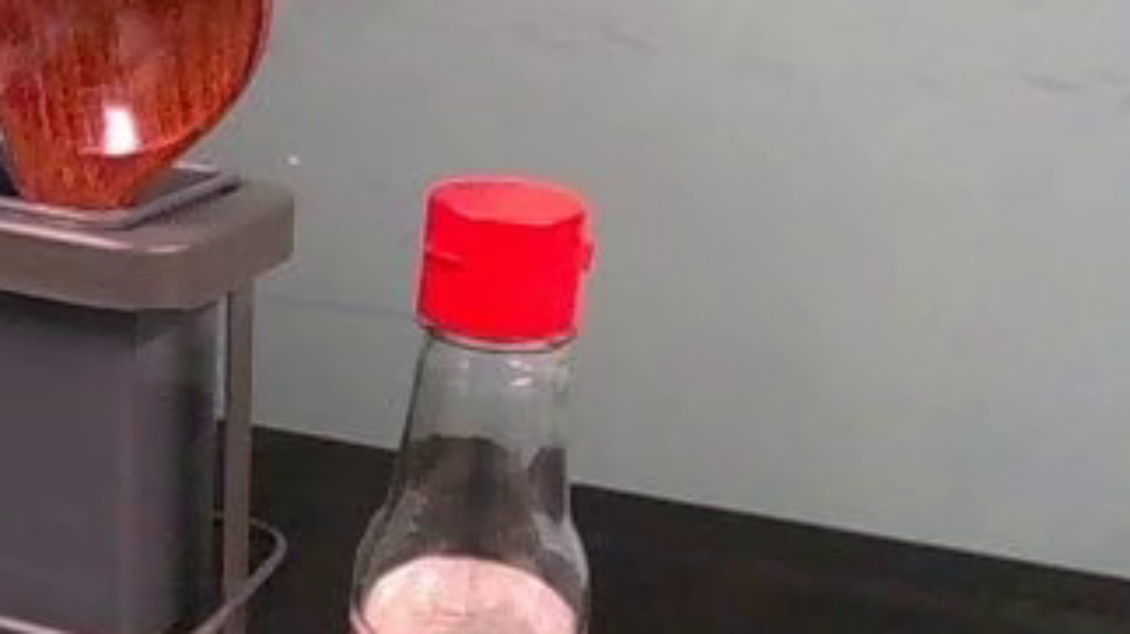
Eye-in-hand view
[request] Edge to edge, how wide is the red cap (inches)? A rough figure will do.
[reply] 1 inch
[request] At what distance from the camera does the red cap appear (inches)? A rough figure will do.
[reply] 9 inches
